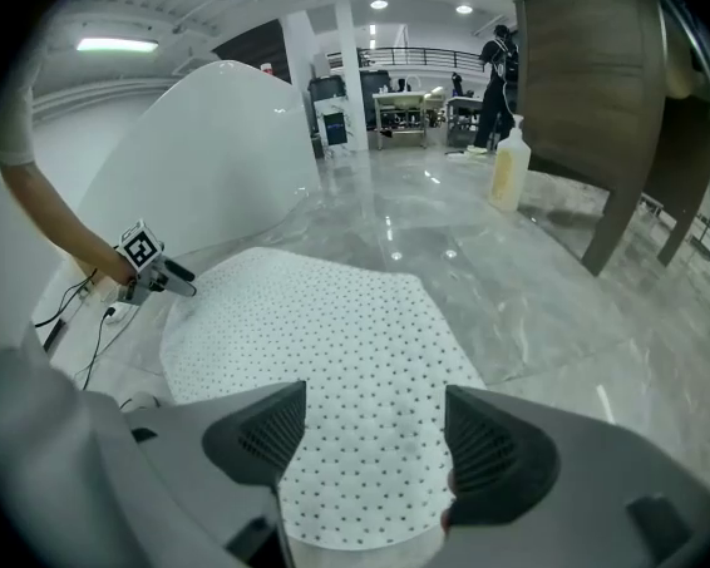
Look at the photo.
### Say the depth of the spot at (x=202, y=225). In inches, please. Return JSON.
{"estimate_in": 23.8}

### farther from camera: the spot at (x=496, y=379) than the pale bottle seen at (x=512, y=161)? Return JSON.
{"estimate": false}

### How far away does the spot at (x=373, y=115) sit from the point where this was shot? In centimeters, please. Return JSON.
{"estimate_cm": 254.7}

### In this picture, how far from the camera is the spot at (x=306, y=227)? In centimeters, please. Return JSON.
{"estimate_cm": 59.0}

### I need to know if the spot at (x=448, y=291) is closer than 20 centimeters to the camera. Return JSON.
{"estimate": false}

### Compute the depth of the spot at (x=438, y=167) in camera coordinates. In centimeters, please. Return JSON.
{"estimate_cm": 110.0}

